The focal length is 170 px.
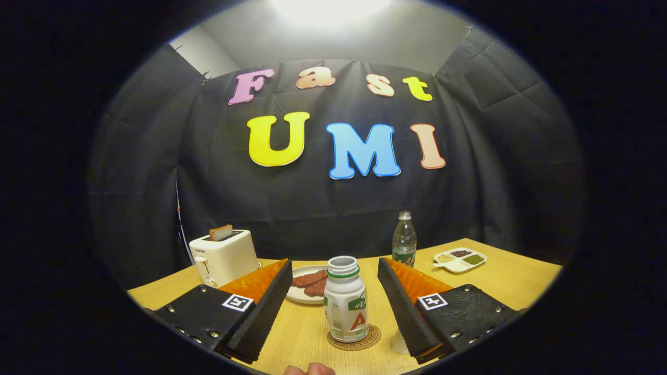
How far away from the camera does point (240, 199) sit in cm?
68.1

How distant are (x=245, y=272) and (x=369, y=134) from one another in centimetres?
79.7

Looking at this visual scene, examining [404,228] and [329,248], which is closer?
[404,228]

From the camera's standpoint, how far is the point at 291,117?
735 millimetres

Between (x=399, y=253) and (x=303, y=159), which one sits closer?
(x=399, y=253)

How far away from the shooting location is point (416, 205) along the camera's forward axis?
0.754 metres

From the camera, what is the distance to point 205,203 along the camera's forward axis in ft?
2.118

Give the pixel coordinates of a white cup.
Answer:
(399, 342)

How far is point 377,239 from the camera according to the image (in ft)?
2.414

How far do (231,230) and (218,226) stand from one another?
0.337 meters

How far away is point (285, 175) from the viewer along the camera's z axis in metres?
0.716

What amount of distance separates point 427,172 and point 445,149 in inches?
8.03

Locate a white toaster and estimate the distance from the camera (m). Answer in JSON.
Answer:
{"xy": [224, 258], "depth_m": 0.303}

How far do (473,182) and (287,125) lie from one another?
3.367 ft

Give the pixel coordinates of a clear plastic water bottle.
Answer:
(404, 240)

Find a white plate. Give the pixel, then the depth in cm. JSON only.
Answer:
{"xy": [304, 297], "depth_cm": 30.1}

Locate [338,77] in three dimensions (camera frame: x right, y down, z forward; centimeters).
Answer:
(-0.1, -78.1, 77.1)

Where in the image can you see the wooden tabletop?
[300,333]

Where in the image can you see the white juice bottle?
(345, 300)

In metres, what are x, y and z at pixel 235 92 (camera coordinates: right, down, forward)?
(-0.624, -0.705, 0.705)

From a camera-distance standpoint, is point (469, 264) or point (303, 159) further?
point (303, 159)

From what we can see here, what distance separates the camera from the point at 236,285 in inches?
3.14

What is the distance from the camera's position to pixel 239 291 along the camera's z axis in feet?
0.239
